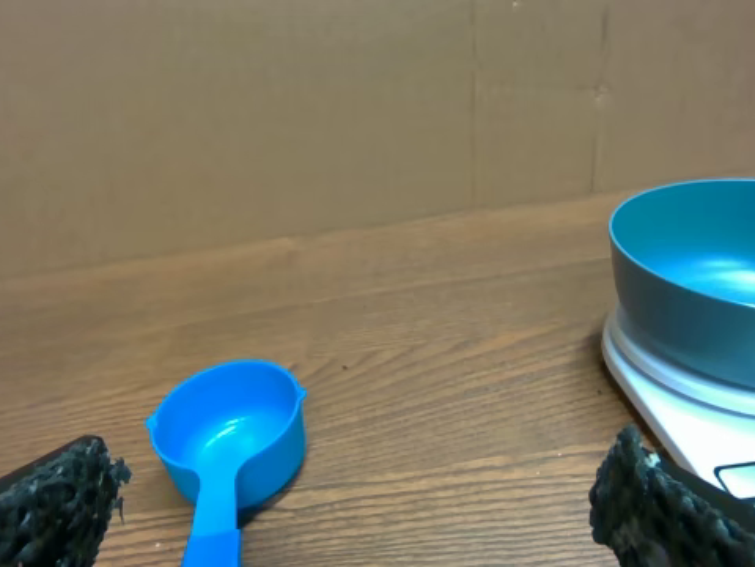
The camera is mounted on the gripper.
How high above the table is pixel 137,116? It's 15.9 cm up.
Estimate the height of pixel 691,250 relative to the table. It's 5.9 cm up.
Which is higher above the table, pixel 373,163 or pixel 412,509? Pixel 373,163 is higher.
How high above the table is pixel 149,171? It's 10.0 cm up.
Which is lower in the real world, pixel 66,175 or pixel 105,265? Pixel 105,265 is lower.
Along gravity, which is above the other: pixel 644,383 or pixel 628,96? Pixel 628,96 is higher.
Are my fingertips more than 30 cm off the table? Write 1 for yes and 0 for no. 0
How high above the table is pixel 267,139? Its height is 11.5 cm.
